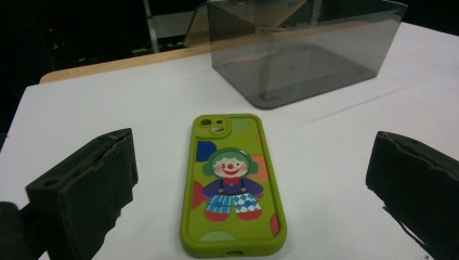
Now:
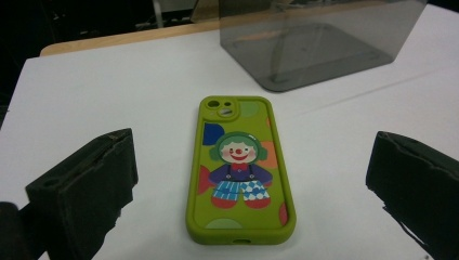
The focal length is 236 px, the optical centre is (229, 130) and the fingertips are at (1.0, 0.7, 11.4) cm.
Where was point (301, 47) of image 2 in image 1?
[289, 66]
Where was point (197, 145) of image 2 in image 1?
[190, 162]
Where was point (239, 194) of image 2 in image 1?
[231, 207]
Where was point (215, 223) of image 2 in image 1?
[209, 236]
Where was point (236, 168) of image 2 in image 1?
[228, 182]
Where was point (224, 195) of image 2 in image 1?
[217, 209]
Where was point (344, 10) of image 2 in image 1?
[327, 31]
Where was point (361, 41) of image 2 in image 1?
[344, 59]
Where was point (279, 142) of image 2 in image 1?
[270, 156]
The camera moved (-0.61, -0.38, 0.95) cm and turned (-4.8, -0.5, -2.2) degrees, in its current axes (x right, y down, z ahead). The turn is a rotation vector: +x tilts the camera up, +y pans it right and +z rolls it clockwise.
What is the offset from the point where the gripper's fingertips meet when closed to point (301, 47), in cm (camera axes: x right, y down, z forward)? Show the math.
In image 1: (289, 66)
Lens distortion: small
With the camera's turn undone = (289, 66) rotated by (4.8, 0.5, 2.2) degrees = (296, 47)
Parallax in x = 296 - 301 = -5 px, too small to triangulate
Estimated depth: about 24.9 cm
Right of the camera = (x - centre x) * depth / focal length = (301 - 229) * 24.9 / 236 = 7.6 cm
Down from the camera = (y - centre y) * depth / focal length = (47 - 130) * 24.9 / 236 = -8.8 cm
Offset = (right, down, depth) - fingertips = (7.6, -8.8, 24.9) - (1.0, 0.7, 11.4) = (6.6, -9.5, 13.5) cm
Is that point where the fingertips would close? no
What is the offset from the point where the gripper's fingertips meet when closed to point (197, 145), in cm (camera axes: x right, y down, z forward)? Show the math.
In image 1: (190, 162)
Lens distortion: small
With the camera's turn undone = (190, 162) rotated by (4.8, 0.5, 2.2) degrees = (192, 141)
Parallax in x = 192 - 197 = -5 px, too small to triangulate
Estimated depth: about 20.6 cm
Right of the camera = (x - centre x) * depth / focal length = (197 - 229) * 20.6 / 236 = -2.8 cm
Down from the camera = (y - centre y) * depth / focal length = (145 - 130) * 20.6 / 236 = 1.3 cm
Offset = (right, down, depth) - fingertips = (-2.8, 1.3, 20.6) - (1.0, 0.7, 11.4) = (-3.8, 0.6, 9.2) cm
Is that point where the fingertips would close? no
